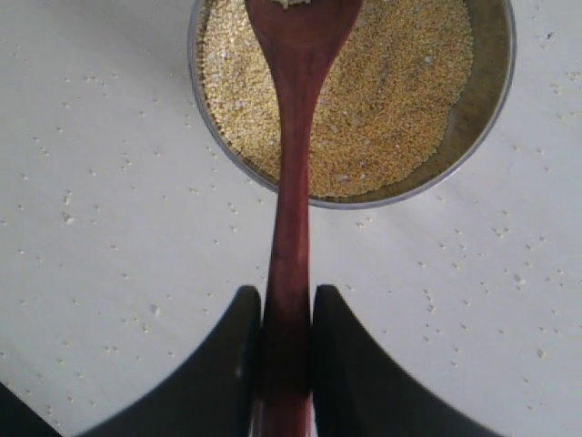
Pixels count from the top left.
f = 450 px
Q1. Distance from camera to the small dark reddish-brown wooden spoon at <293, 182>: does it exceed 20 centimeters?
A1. No.

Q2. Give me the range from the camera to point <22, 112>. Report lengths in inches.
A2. 10.4 inches.

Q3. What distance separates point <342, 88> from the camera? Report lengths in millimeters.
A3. 220 millimeters.

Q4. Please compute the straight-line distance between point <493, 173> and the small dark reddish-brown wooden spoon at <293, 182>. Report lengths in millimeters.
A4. 177 millimeters.

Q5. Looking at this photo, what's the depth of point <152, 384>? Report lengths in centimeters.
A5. 25.9 centimeters.

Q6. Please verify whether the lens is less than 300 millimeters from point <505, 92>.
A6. Yes.

